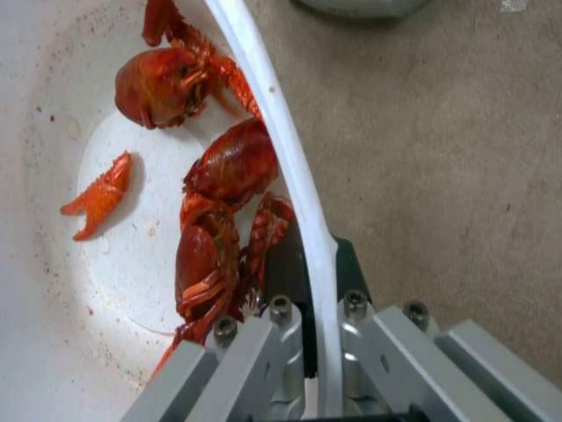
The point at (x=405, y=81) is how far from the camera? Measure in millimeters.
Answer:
~678 mm
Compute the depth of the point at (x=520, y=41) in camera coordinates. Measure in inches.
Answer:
~23.5 in
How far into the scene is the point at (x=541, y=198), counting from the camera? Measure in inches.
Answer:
~23.7 in
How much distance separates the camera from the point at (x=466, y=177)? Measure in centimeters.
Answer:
~64.7 cm
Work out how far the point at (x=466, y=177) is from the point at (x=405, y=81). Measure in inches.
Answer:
~8.6 in
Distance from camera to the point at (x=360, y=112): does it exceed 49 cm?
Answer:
yes
